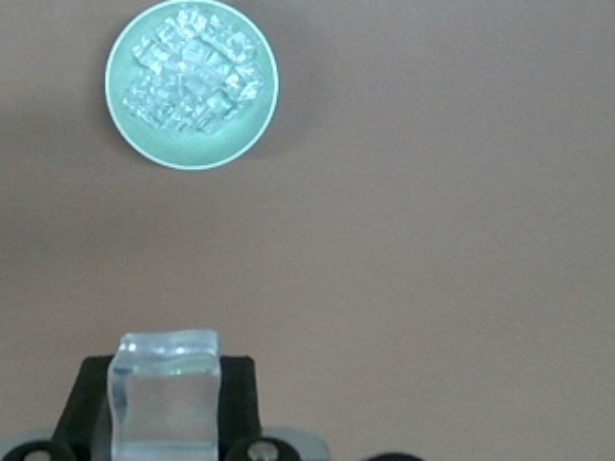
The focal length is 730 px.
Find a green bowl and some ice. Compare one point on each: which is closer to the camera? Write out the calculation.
Green bowl: at (192, 151), depth ≈ 59.1 cm
Ice: at (162, 381), depth ≈ 14.5 cm
Comparison: 14.5 < 59.1
Closer: ice
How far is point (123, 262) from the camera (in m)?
0.648
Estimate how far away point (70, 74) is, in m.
0.618
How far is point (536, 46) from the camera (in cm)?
61.0
